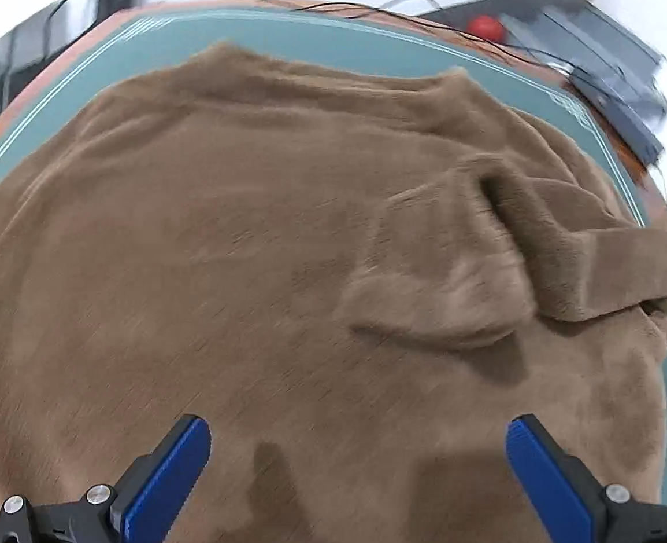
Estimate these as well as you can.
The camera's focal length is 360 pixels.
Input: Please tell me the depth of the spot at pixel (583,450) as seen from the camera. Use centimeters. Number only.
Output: 14.6
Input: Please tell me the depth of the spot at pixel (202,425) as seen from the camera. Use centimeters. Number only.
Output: 10.3
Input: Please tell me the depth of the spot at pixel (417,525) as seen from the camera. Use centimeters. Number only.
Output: 12.1
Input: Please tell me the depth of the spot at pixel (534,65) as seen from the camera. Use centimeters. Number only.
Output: 46.9
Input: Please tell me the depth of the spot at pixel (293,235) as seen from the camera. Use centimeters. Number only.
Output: 19.1
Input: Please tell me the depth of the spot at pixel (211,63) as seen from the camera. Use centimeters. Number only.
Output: 24.4
